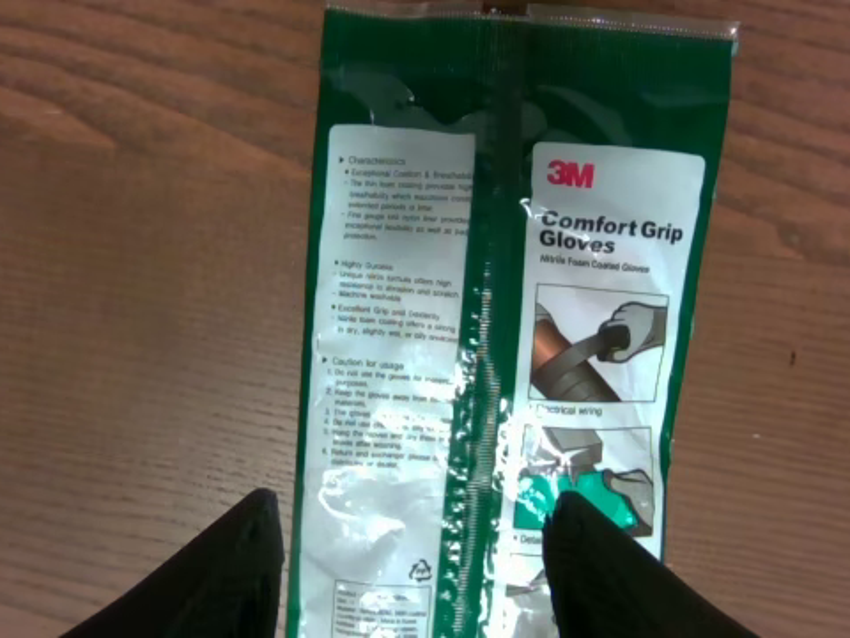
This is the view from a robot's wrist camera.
**Question:** What's the range from the camera to the glove package @ column 521, row 132? A rough figure will do.
**Answer:** 19 cm

**Question:** Which way is the glove package @ column 521, row 132, left or right of the gripper jaws?
**Answer:** right

**Question:** In the camera on the hand, the glove package @ column 521, row 132 is how much up or down from the gripper center line? A rough figure will do.
**Answer:** up 4 cm

